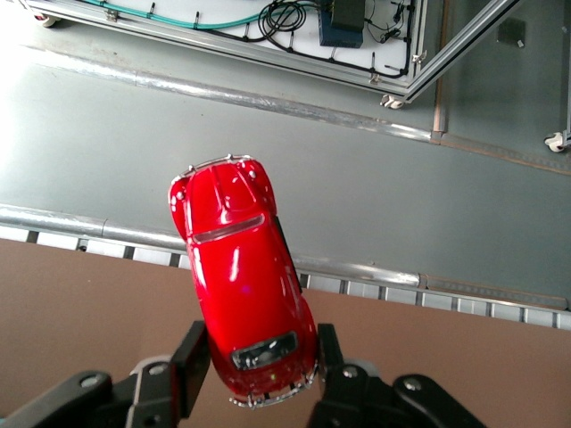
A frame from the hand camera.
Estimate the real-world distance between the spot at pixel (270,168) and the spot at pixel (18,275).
867 mm.

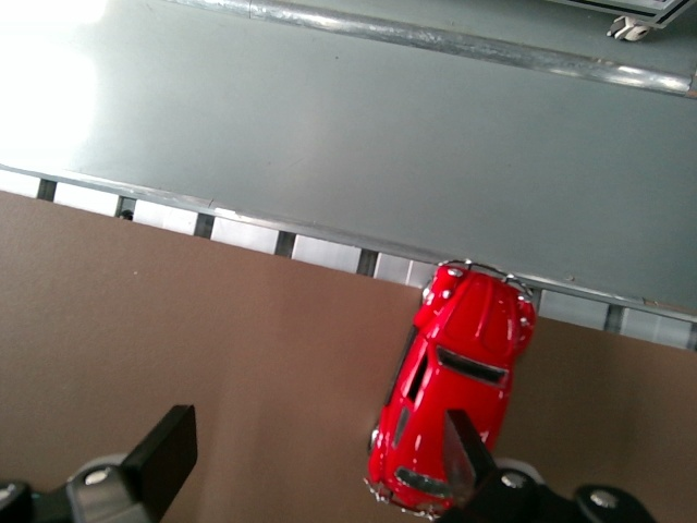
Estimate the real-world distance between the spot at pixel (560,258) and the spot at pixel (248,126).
779 mm.

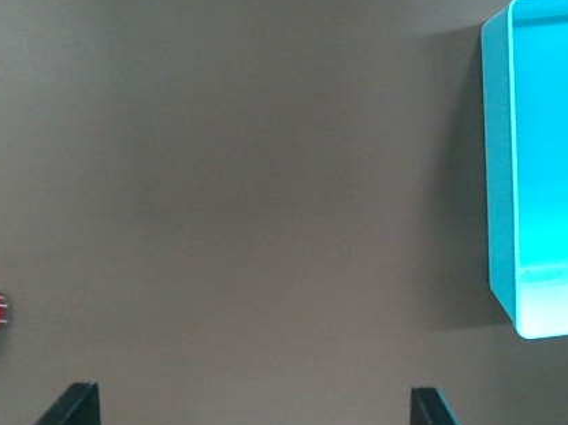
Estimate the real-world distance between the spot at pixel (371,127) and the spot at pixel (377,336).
244 mm.

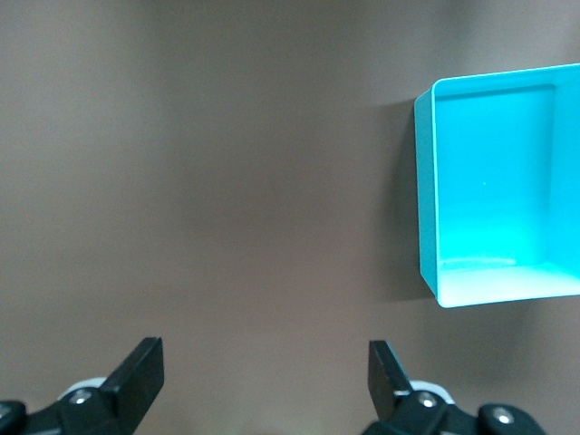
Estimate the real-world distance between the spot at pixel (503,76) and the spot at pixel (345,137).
227 mm.

